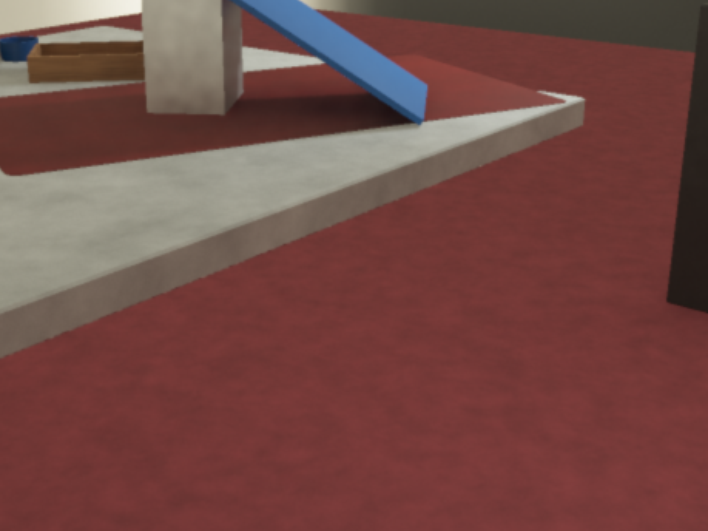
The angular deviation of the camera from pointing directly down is 69°.
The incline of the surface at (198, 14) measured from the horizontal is 90°.
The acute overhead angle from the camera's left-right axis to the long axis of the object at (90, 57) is 9°.
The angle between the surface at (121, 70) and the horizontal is 90°.
